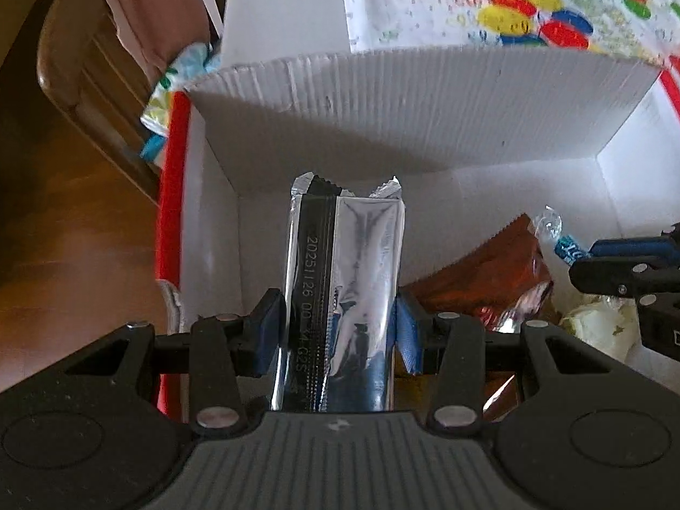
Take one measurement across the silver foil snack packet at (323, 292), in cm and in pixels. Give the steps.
Physical span ≈ 3.5 cm
Endpoints: (284, 290), (394, 298)
Span in the image = √((394 − 284)² + (298 − 290)²) = 110 px
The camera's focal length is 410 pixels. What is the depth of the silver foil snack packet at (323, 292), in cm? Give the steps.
Distance from the camera = focal length × physical span / span in the image = 410 × 3.5 / 110 = 13.0 cm
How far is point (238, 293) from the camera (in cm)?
22.4
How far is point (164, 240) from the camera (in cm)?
13.9
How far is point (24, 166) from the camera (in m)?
1.167
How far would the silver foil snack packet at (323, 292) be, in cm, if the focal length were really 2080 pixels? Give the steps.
Distance from the camera = focal length × physical span / span in the image = 2080 × 3.5 / 110 = 66.2 cm
